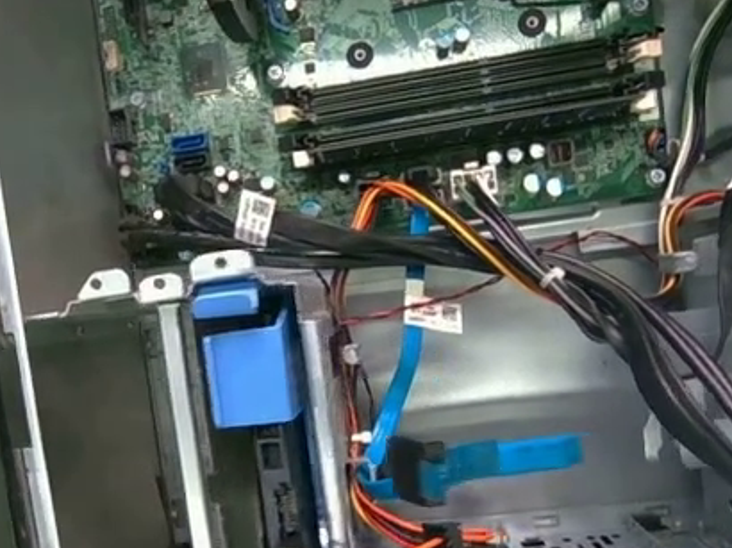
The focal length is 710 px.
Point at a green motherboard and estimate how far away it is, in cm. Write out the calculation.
Position in the image: (395, 63)
Endpoints: (104, 71), (657, 71)
Apparent size = 657 - 104 = 553 px
Real size: about 24.2 cm
Distance = focal length * real size / apparent size = 710 * 24.2 / 553 = 31.1 cm
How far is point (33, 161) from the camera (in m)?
0.24
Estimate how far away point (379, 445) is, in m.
0.27
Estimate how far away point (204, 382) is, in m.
0.20
